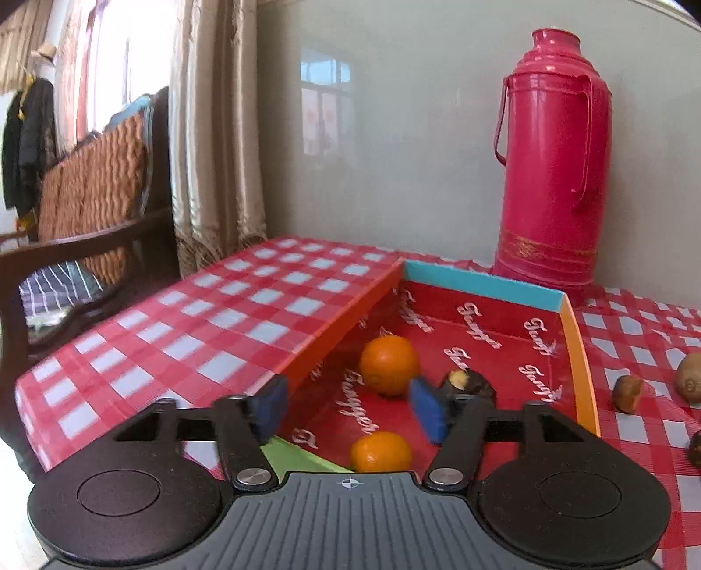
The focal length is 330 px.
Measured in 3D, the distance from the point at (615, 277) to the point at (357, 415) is 49.2 centimeters.
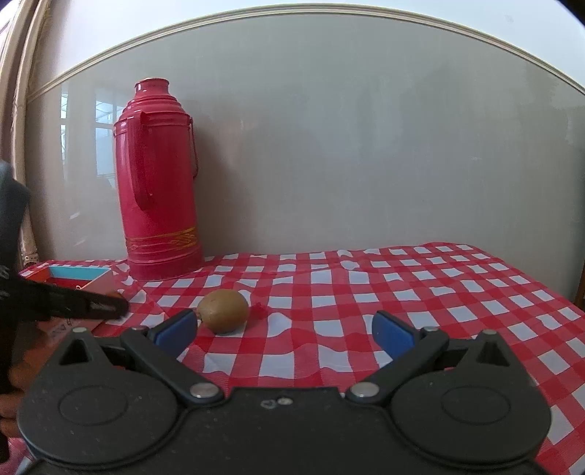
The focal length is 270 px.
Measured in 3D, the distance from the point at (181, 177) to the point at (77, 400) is 43.8 centimeters.
